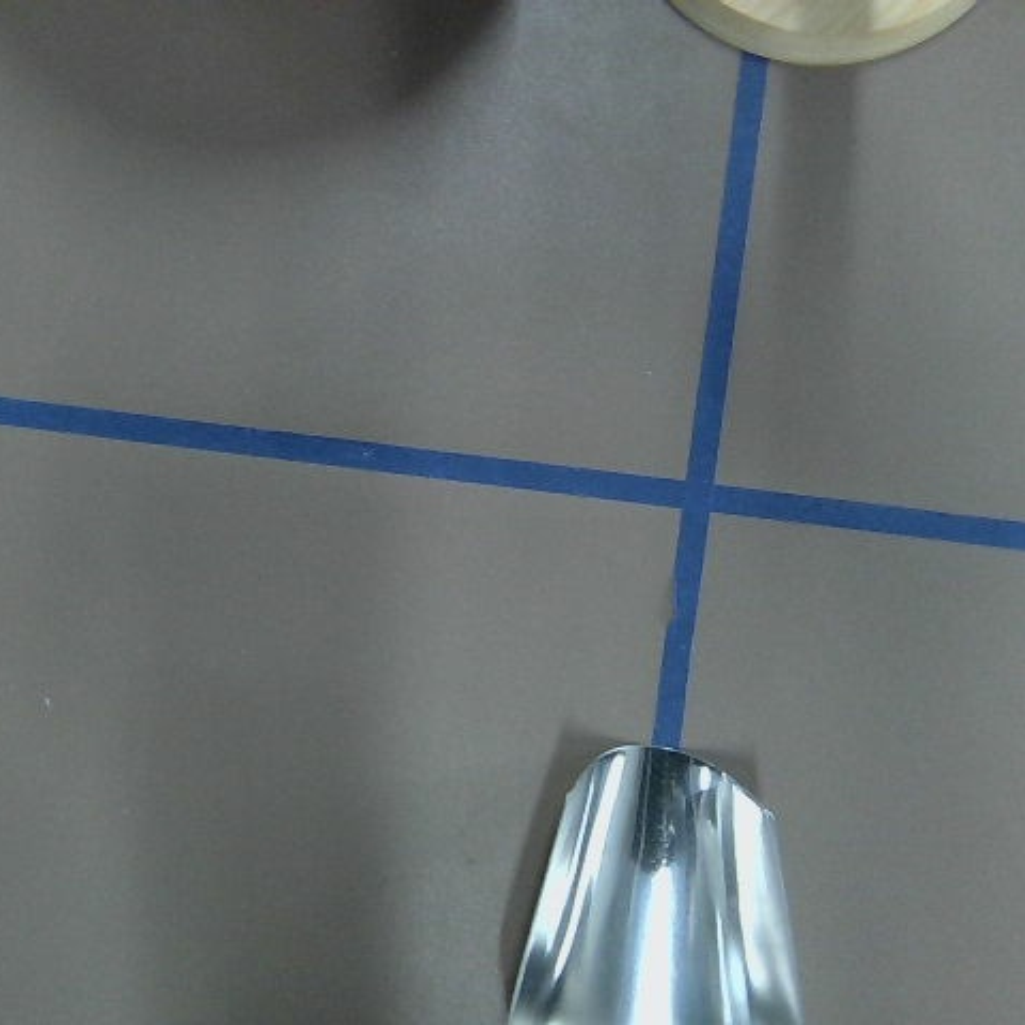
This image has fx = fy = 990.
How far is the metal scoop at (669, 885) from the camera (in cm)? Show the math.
Actual span ~ 8.2 cm
Opposite edges: (543, 885), (782, 885)
Span in pixels = 782 - 543 = 239 px
Depth = focal length * actual span / span in pixels = 990 * 8.2 / 239 = 34.0 cm
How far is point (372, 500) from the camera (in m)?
0.353
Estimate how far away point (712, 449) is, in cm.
35.1
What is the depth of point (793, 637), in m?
0.349
